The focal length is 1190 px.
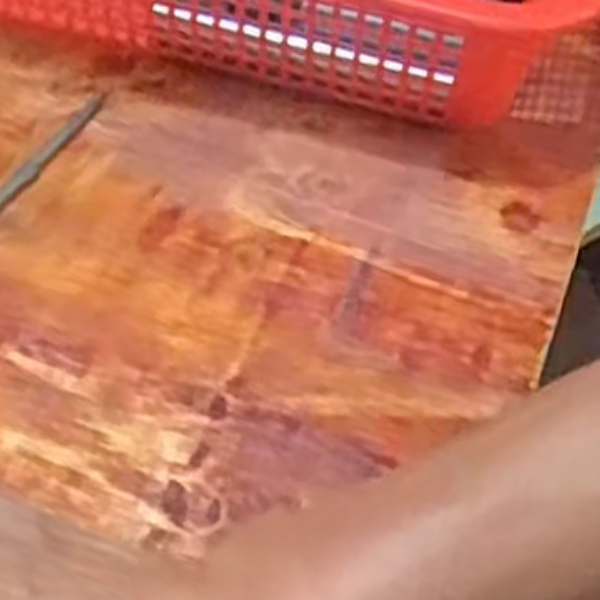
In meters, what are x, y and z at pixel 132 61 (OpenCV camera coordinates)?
(-0.077, -0.109, 0.538)

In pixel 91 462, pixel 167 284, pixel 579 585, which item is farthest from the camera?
pixel 167 284

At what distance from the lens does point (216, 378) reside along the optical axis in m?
0.44

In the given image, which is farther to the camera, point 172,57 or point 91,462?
point 172,57

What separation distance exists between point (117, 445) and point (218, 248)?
0.323 ft

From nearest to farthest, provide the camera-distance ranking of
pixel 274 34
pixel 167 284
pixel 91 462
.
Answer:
pixel 91 462 < pixel 167 284 < pixel 274 34

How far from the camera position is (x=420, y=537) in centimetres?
33.0

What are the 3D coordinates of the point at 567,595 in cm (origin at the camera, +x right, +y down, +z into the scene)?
(7.3, 8.0, 33.4)

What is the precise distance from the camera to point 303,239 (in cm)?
48.4

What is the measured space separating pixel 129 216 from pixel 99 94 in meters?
0.07

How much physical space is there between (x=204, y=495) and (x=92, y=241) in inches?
4.84

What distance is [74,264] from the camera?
1.535 ft

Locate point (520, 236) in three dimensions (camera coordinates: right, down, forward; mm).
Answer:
(92, -27, 498)

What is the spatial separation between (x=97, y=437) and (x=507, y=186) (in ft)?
0.69

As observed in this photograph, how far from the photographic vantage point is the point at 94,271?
46.6 centimetres

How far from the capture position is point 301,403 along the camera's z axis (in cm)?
43.7

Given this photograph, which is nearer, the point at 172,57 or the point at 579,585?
the point at 579,585

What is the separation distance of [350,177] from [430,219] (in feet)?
0.13

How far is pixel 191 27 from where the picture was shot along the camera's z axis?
1.687 feet

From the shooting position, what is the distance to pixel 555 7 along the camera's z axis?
442mm

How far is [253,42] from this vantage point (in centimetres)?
51.5

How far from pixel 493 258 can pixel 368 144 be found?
0.08 meters

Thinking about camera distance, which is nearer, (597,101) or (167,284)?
(167,284)
